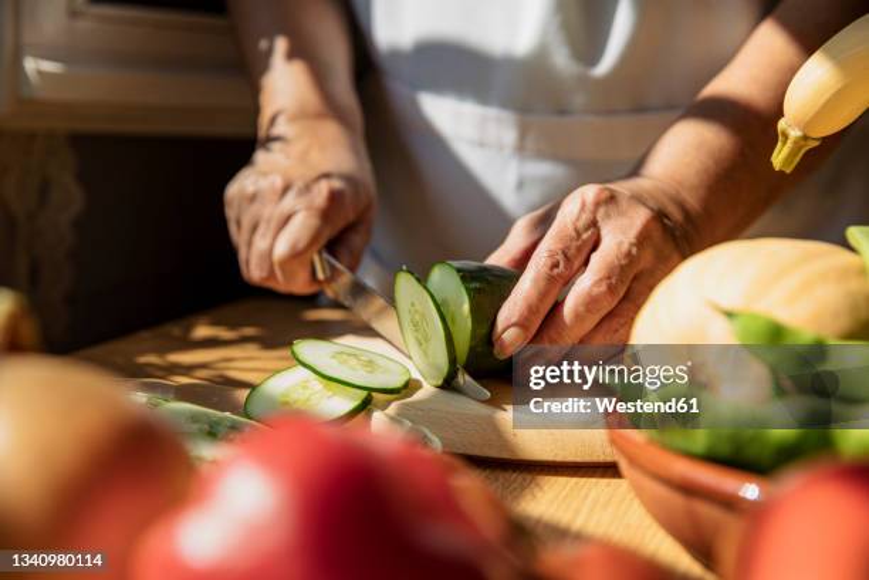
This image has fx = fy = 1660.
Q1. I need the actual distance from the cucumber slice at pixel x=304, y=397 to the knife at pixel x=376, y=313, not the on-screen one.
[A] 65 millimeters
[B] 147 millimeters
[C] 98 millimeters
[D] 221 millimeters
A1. [B] 147 millimeters

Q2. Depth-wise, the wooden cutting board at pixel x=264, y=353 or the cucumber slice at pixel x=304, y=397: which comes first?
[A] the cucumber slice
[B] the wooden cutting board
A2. [A] the cucumber slice

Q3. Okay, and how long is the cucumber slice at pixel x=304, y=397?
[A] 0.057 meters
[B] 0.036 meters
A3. [A] 0.057 meters

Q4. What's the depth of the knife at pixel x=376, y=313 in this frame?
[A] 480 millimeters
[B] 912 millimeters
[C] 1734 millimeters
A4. [B] 912 millimeters

